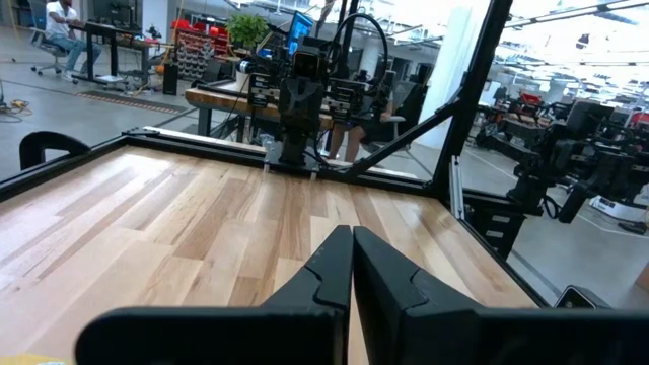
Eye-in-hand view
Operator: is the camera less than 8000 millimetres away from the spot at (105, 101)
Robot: yes
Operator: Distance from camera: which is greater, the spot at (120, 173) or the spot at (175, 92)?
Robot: the spot at (175, 92)
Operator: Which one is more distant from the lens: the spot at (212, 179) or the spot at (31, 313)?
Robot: the spot at (212, 179)
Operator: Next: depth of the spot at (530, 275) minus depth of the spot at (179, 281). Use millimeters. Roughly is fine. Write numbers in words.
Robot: two thousand ninety millimetres
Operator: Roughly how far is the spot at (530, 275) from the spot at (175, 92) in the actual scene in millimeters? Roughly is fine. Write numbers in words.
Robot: five thousand five hundred fifty-one millimetres
